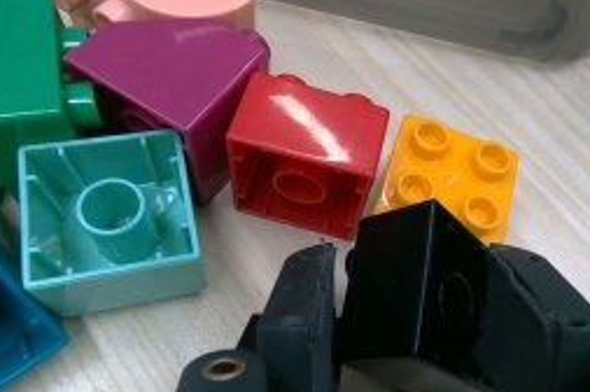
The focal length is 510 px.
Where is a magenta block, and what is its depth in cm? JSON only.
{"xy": [171, 82], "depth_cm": 10.7}
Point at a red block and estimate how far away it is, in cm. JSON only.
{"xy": [308, 150], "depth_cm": 10.5}
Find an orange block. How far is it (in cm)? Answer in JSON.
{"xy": [453, 187], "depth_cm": 12.3}
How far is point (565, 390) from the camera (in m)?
0.07
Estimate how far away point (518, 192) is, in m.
0.15
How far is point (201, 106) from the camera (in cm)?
10.6
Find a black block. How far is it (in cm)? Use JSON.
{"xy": [423, 292], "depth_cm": 7.8}
